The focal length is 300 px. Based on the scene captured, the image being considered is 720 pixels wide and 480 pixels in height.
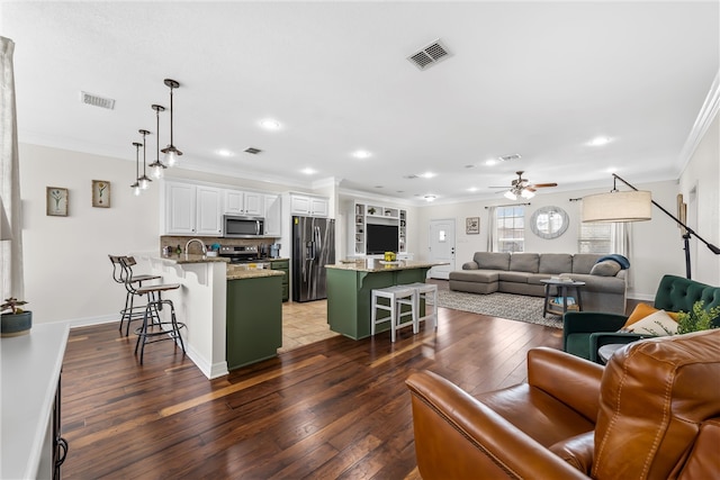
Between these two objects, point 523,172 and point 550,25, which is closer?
point 550,25

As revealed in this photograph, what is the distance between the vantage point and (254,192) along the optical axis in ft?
18.6

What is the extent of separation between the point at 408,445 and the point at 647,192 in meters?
2.60

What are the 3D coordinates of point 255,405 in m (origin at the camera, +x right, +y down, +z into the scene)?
(-0.76, 1.20, 2.19)

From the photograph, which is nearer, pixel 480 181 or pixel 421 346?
pixel 421 346

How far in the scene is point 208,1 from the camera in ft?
5.58

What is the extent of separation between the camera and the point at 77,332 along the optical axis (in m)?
3.81

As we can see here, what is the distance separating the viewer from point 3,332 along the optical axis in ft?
4.24

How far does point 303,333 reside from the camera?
3877 mm

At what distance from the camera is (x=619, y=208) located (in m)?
2.40

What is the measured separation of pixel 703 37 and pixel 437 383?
286 cm

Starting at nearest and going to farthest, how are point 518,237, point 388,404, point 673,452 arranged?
point 673,452
point 388,404
point 518,237

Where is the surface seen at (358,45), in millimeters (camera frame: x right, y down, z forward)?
(-12, -1337, 2072)

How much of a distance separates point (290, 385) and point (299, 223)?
3773mm

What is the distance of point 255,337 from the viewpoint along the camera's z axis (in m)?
2.91

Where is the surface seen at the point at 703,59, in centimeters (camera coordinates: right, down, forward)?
(253, -134, 222)

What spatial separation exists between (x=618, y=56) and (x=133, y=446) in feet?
13.5

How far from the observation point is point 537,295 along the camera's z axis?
6379mm

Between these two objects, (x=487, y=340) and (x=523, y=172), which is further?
(x=523, y=172)

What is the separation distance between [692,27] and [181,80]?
11.9 feet

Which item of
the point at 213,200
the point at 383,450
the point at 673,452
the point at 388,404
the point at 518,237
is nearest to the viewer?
the point at 673,452

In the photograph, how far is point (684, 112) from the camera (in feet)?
10.3

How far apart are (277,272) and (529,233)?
23.0 feet
